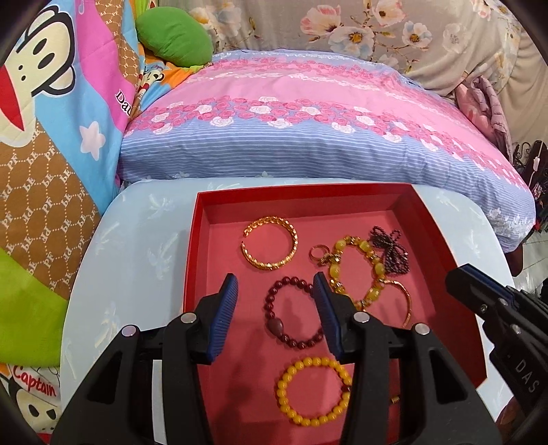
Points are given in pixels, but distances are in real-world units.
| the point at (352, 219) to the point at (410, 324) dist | 14 cm |
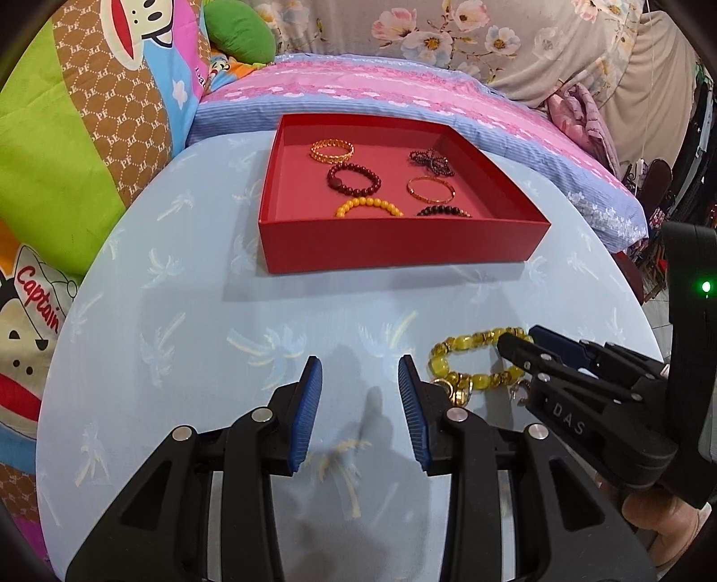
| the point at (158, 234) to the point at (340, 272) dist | 18 cm |
